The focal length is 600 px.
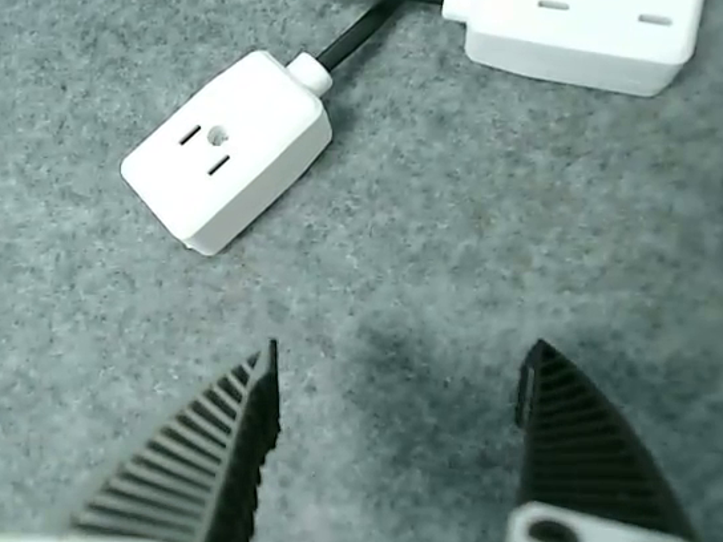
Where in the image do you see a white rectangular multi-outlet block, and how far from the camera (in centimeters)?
(580, 9), 13.7 centimeters

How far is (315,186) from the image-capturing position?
16.2 cm

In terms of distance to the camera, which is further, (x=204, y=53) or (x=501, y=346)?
(x=204, y=53)

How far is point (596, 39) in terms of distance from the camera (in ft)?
0.446

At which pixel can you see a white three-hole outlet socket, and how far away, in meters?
(225, 146), 0.147 meters

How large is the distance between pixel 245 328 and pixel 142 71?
87mm

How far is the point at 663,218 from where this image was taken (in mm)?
144

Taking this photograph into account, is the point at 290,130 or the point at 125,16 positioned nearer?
the point at 290,130

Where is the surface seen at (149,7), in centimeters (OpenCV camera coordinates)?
(-6.6, -8.2, 18.4)

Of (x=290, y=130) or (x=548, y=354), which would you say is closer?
(x=548, y=354)

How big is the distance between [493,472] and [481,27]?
0.105 metres

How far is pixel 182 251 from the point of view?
0.546ft

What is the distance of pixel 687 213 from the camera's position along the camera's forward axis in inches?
5.64

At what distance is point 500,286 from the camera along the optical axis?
0.148 meters

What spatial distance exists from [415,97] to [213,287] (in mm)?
75

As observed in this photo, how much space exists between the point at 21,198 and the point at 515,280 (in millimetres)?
147

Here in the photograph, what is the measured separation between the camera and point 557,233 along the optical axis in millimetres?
148

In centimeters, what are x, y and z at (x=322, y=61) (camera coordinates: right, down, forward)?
(-1.0, -5.5, 15.5)

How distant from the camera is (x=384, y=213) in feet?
0.515
